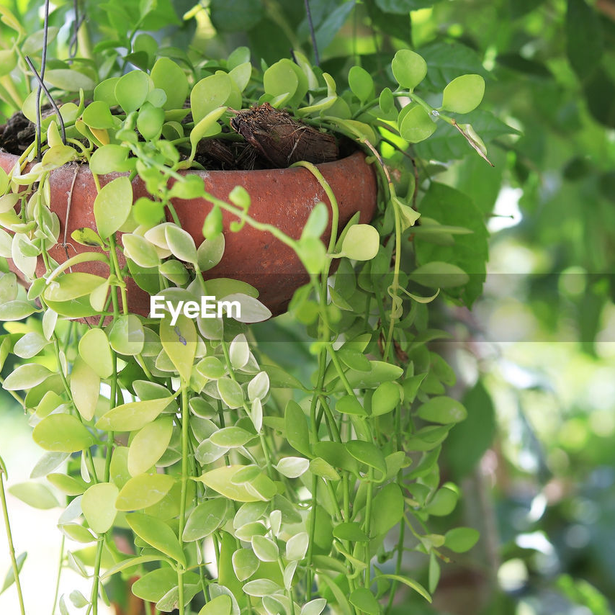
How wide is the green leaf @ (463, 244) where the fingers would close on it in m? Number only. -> 0.049
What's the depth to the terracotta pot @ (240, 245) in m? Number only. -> 0.465
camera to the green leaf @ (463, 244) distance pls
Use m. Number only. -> 0.579
